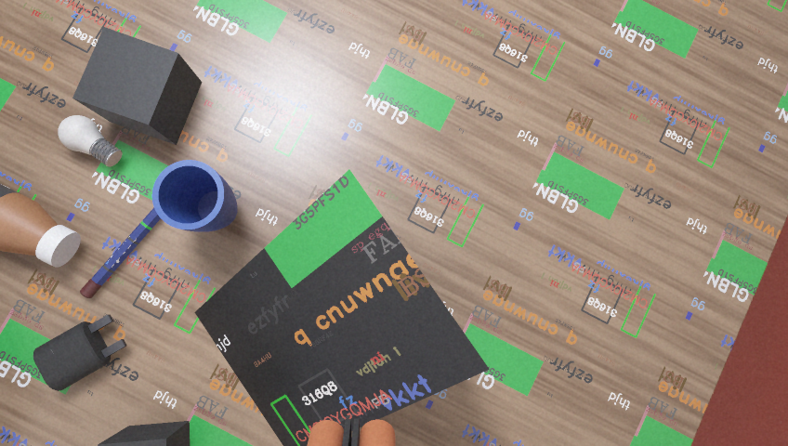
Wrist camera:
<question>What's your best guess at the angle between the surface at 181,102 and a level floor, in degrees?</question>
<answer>90</answer>
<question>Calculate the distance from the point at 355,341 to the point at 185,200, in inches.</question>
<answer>7.0</answer>
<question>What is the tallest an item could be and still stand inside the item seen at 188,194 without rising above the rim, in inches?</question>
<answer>2.6</answer>
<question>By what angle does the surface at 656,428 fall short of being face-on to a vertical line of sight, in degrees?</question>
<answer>0</answer>
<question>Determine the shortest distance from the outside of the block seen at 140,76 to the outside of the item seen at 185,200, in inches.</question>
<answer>1.6</answer>
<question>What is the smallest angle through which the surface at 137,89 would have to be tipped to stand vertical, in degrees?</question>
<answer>90</answer>
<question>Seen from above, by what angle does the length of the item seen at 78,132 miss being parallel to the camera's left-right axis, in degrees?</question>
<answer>35</answer>
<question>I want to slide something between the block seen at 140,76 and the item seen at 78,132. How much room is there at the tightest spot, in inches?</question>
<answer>0.3</answer>
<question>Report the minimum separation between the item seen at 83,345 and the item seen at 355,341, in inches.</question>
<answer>2.1</answer>
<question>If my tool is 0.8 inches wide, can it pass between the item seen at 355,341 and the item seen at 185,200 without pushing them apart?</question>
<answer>Yes</answer>
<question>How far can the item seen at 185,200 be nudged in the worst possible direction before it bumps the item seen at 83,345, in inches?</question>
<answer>3.7</answer>
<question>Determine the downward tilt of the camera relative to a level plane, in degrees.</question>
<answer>83</answer>
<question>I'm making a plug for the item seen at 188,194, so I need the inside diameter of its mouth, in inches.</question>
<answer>1.6</answer>
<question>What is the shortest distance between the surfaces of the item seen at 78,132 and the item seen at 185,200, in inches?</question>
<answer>2.6</answer>
